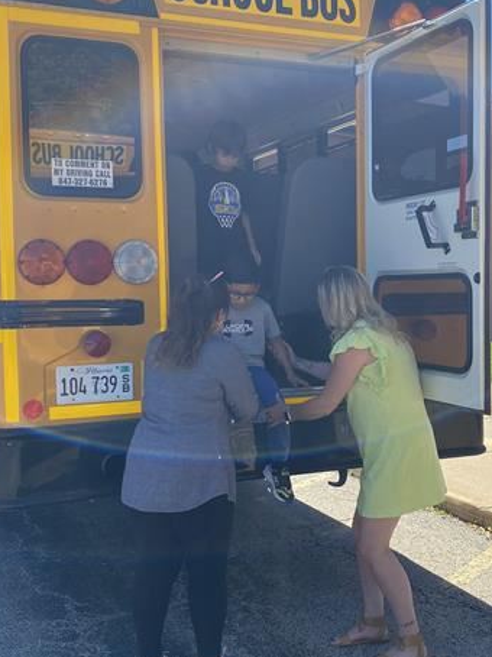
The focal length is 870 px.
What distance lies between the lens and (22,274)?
3696 mm

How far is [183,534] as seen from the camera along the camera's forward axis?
11.2ft

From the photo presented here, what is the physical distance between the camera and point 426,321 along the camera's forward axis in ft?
13.6

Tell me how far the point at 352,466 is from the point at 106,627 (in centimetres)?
141

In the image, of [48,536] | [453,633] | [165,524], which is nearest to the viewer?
[165,524]

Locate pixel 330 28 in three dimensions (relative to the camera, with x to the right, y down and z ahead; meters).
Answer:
(0.43, -1.50, 4.35)

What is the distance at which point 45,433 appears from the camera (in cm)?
374

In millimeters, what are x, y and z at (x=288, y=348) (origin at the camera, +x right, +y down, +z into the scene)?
(228, 104, 4588)

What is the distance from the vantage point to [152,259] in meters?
3.93

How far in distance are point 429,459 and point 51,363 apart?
1.65 m

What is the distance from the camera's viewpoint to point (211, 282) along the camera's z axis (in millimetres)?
3532

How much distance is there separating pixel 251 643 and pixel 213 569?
2.36 feet

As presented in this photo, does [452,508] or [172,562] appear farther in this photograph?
[452,508]

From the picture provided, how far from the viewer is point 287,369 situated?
453 centimetres

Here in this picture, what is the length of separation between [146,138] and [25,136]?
0.53 metres

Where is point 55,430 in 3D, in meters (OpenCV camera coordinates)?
(-0.81, 0.44, 3.76)

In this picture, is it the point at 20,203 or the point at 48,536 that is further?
the point at 48,536

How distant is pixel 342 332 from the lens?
3649mm

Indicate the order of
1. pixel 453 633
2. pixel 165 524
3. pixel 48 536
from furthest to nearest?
pixel 48 536 > pixel 453 633 > pixel 165 524

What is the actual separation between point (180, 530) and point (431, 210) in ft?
6.19

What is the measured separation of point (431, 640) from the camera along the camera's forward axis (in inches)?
156

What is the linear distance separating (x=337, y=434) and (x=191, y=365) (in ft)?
4.08

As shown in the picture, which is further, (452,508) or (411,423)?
(452,508)
